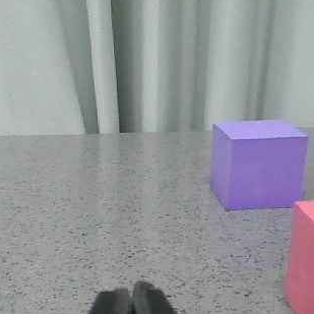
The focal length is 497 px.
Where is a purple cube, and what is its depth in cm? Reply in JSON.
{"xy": [259, 163], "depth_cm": 38.9}
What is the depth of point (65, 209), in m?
0.409
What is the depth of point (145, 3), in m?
0.594
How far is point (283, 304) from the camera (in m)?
0.277
